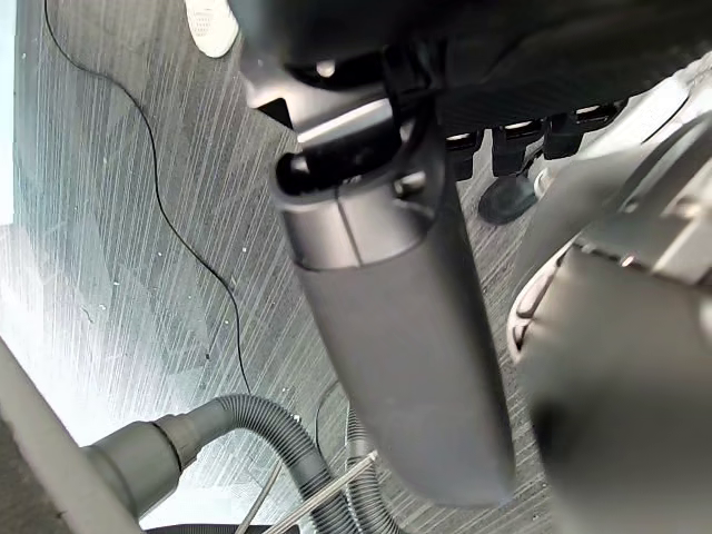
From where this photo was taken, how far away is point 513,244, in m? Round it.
0.61 m
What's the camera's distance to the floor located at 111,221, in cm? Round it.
95 cm
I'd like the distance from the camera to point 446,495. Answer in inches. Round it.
3 in
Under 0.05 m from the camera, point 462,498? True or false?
False
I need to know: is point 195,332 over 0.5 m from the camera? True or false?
True
